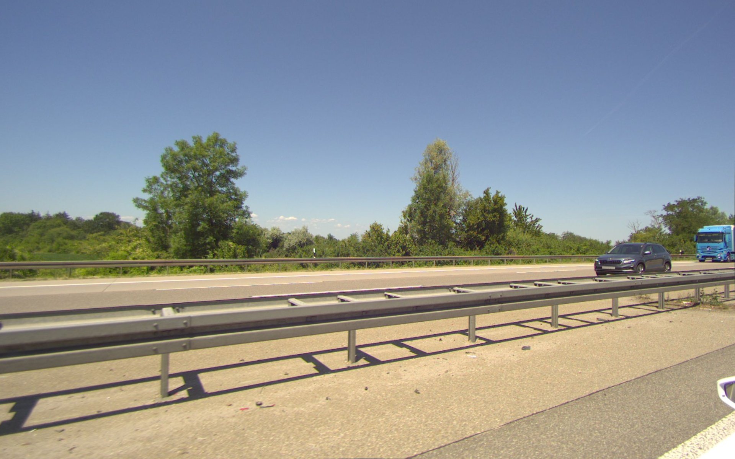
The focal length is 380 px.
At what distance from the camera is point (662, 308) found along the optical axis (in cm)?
804

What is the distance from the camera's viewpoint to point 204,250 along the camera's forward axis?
25899mm

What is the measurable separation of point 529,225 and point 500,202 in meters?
14.7

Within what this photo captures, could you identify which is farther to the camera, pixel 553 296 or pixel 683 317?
pixel 683 317

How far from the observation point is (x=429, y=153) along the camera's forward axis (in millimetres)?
38041

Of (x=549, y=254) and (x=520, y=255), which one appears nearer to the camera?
(x=520, y=255)

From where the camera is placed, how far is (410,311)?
4526 millimetres

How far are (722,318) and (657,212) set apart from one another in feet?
249

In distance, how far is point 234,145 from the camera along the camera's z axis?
27.9 m

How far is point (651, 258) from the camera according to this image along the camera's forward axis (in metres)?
17.8

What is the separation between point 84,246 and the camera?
78.3 ft

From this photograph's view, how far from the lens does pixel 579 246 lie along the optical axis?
43.5m

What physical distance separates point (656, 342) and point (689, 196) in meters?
80.4

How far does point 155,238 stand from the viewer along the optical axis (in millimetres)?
28198

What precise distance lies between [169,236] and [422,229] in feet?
64.2

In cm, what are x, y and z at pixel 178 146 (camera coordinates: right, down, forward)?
(-1302, -560, 2559)

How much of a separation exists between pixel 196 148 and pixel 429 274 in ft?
61.6

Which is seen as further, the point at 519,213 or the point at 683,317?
the point at 519,213

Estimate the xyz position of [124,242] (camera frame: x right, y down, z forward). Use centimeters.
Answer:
(-1672, 67, 2559)

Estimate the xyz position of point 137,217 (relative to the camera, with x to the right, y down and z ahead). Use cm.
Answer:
(-1725, -106, 2790)

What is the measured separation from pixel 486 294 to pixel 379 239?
1053 inches

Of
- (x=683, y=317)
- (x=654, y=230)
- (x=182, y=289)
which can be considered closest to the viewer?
(x=683, y=317)

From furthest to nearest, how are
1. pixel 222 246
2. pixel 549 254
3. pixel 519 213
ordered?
pixel 519 213 → pixel 549 254 → pixel 222 246
